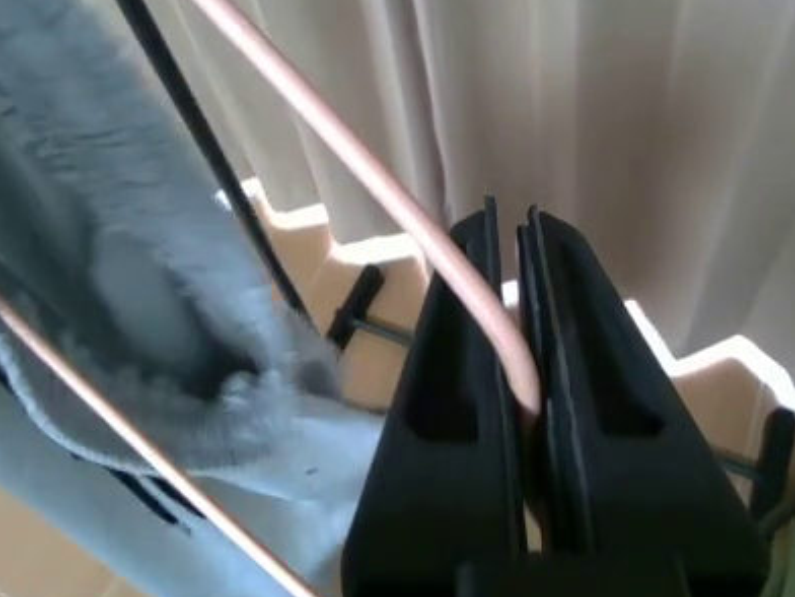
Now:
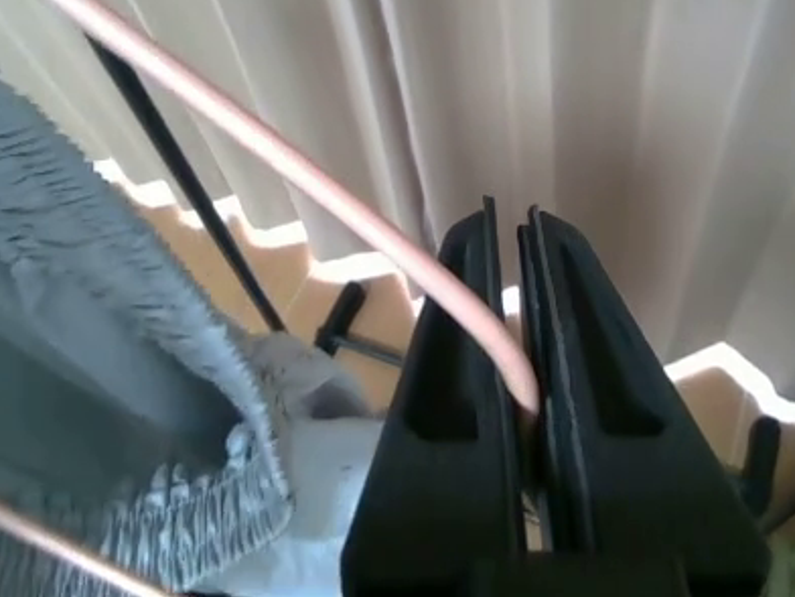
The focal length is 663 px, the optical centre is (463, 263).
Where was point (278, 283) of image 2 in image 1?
[299, 264]
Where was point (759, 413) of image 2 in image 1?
[775, 404]
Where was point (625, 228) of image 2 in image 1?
[647, 214]
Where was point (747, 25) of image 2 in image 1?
[780, 8]
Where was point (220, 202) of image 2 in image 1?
[245, 183]
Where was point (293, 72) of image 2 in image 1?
[319, 50]
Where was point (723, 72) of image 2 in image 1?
[753, 56]
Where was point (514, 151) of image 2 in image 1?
[537, 134]
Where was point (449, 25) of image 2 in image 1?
[478, 5]
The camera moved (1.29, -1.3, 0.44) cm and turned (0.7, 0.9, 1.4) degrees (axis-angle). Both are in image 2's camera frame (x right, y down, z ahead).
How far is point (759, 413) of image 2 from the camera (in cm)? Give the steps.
Match in image 1: (775, 404)
Lens distortion: small
Corrected for the turn = (775, 404) rotated by (-0.7, -0.9, -1.4) degrees = (767, 404)
Disparity in y = 404 - 413 = -9 px, too small to triangulate
Depth ≈ 105.9 cm
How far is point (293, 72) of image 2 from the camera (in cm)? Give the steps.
Match in image 1: (319, 50)
Lens distortion: small
Corrected for the turn = (319, 50) rotated by (-0.7, -0.9, -1.4) degrees = (304, 62)
Disparity in x = 304 - 293 = 11 px
Pixels from centre = 304 - 463 = -159 px
Depth = (focal length · move right - pixels from centre · move ahead) / disparity = (663 · 1.29 - (-159) · 0.44) / 11 = (855.27 - (-69.96)) / 11 = 925.23 / 11 = 84.1 cm
